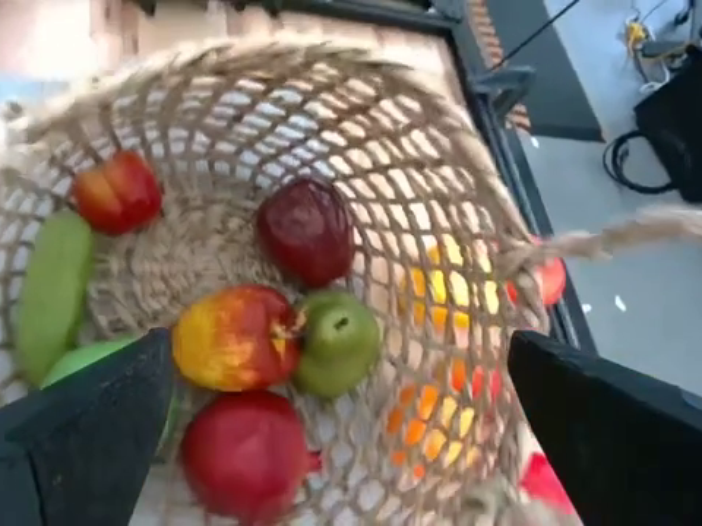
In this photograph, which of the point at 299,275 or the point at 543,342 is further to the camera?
the point at 299,275

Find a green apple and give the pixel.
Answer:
[338, 341]

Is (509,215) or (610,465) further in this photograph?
(509,215)

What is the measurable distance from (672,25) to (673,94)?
93.8cm

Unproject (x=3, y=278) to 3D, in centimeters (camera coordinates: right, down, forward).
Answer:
(-23.6, 1.0, 30.0)

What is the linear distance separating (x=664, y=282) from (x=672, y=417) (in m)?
2.214

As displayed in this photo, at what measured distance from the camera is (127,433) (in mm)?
79

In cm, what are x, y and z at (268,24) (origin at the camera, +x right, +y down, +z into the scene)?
(-9.4, -27.1, 53.2)

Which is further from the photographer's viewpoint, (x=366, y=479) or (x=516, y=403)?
(x=366, y=479)

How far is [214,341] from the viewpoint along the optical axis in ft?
0.918

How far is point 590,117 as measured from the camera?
219.0 centimetres

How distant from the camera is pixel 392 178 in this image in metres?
0.357

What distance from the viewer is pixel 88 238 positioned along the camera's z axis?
12.95 inches

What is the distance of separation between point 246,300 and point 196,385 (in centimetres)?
6.7

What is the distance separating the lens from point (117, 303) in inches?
13.60

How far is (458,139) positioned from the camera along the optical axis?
0.764ft

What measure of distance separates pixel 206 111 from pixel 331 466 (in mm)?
276

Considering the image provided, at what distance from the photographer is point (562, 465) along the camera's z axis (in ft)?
0.306
